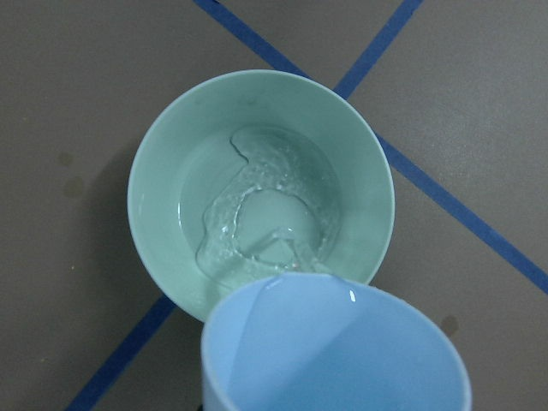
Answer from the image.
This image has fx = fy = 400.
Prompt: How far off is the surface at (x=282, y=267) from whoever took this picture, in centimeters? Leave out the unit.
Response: 21.4

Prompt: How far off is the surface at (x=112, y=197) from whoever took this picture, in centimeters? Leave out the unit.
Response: 21.3

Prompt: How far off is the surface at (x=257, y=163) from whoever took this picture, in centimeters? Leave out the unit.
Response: 21.9

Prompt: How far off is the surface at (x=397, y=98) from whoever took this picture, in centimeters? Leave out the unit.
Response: 24.0

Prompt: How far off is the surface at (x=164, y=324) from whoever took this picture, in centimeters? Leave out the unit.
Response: 20.8

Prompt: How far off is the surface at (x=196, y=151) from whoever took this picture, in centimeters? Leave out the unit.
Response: 20.8

